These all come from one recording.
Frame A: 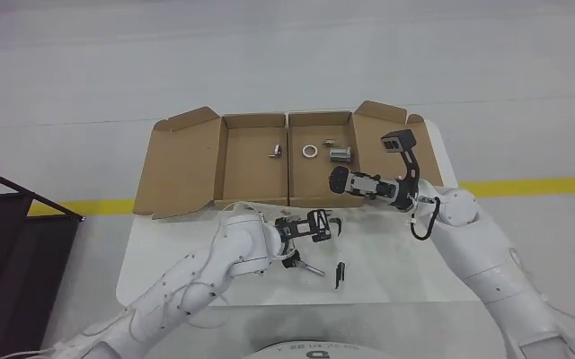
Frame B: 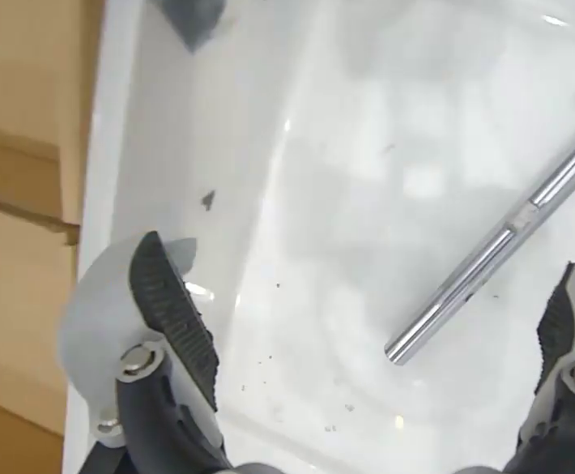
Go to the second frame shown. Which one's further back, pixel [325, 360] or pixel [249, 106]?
pixel [325, 360]
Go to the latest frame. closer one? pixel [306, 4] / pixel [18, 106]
pixel [306, 4]
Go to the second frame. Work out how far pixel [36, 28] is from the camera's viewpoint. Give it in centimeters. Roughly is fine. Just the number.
24
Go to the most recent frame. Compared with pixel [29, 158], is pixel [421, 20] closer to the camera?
yes
